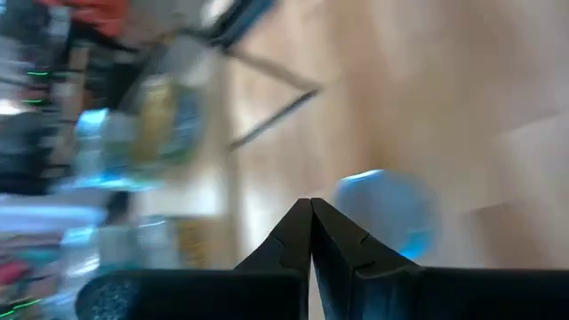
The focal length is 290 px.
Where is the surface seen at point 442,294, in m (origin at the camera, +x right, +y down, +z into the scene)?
(0.020, 0.017, 0.036)

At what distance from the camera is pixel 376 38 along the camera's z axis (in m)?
0.31

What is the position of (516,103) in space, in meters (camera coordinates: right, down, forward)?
(0.172, -0.044, 0.212)

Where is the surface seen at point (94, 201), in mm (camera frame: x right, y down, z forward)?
(-2944, 596, 4383)

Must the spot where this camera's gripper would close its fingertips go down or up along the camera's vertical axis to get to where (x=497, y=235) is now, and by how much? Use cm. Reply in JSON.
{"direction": "down", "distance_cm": 3.4}

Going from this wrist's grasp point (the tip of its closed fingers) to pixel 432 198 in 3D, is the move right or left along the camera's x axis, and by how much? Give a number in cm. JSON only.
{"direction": "right", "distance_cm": 11.5}

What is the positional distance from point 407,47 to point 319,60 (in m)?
0.12

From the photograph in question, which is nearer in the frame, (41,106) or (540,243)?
(540,243)

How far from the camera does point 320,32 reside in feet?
1.24

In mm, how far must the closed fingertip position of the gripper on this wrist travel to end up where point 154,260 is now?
163

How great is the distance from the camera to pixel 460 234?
0.742 ft

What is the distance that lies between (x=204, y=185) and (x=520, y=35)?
475 millimetres

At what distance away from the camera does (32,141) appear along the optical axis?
3097mm

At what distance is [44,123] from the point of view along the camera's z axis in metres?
3.15

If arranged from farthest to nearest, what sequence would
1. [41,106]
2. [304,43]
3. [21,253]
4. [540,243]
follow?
[21,253]
[41,106]
[304,43]
[540,243]

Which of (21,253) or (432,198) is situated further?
(21,253)

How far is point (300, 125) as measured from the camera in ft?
1.24

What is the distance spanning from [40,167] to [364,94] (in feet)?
13.26

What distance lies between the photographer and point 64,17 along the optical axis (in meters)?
3.32

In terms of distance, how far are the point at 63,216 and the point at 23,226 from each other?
1.448ft

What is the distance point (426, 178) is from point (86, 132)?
1.160 feet

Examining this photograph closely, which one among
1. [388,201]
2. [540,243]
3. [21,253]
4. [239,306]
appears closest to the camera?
[239,306]

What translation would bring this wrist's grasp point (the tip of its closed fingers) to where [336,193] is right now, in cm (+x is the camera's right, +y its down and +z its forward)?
(4.6, 1.5, 21.2)

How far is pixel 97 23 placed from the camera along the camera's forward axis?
12.480ft

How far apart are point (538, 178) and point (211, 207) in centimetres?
43.5

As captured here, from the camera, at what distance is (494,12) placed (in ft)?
0.76

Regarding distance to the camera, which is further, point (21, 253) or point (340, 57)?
point (21, 253)
